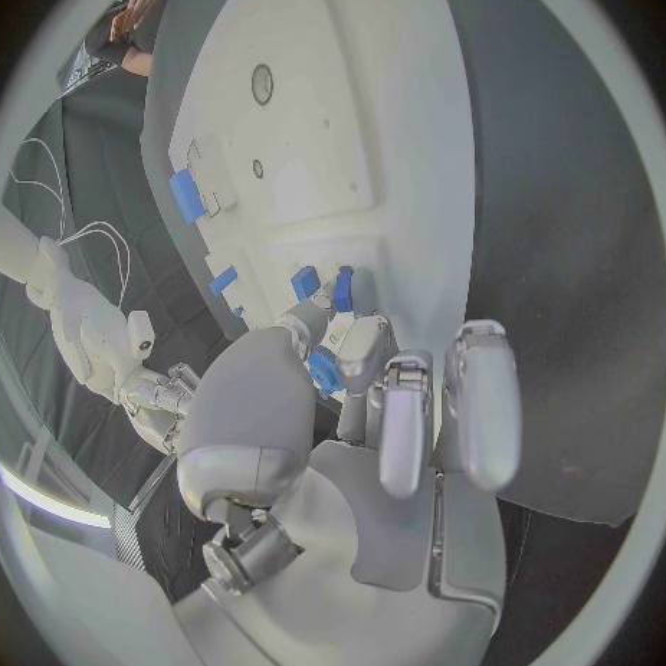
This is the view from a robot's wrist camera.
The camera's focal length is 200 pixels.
I'd like the distance from the camera to the small blue peg at <324, 371>. If it isn't there, say skip. -> 22.1 centimetres
What depth would a depth sensor at the camera report for the surface at <461, 180>? -> 6.7 centimetres
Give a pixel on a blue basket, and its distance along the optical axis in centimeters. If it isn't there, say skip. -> skip
